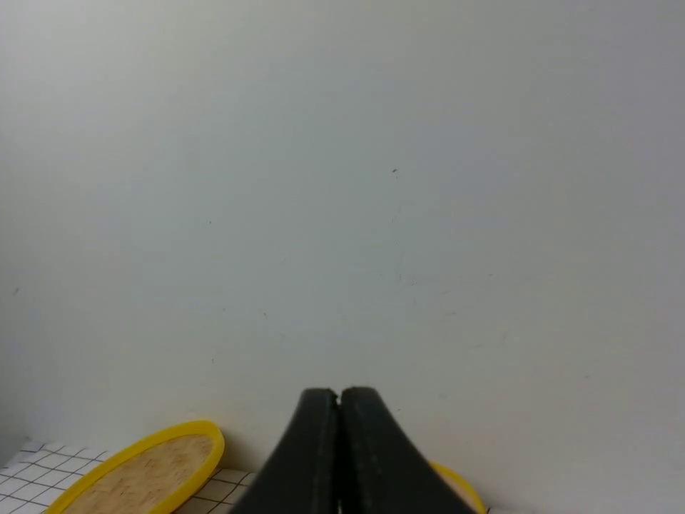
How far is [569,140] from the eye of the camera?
1.901 feet

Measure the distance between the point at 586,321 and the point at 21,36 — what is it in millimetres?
747

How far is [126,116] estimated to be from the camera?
77.9 cm

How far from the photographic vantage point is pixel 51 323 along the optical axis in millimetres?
961

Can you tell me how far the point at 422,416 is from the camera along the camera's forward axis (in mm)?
736

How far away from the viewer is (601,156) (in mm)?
573

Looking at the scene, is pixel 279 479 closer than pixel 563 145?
Yes

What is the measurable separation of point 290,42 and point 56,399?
70.1cm

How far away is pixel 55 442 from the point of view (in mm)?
1056

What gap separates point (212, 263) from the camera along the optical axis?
2.599 feet

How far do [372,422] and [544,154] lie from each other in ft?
1.756

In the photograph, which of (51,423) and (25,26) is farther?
(51,423)

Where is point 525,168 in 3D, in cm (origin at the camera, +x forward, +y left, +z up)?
(60.2, -16.7, 8.0)

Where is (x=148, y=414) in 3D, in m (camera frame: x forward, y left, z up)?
(0.934, 0.283, -0.230)

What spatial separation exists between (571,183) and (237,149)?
0.354 meters

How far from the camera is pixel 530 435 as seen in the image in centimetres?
68.9

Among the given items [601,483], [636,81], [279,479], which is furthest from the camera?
[601,483]

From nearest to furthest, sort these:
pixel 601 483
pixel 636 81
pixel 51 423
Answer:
pixel 636 81 → pixel 601 483 → pixel 51 423

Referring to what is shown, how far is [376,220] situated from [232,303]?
0.230 m

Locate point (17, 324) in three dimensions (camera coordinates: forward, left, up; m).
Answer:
(0.996, 0.509, -0.106)

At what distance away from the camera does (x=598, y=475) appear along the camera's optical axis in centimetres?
67.2

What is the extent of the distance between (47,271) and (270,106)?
1.507ft
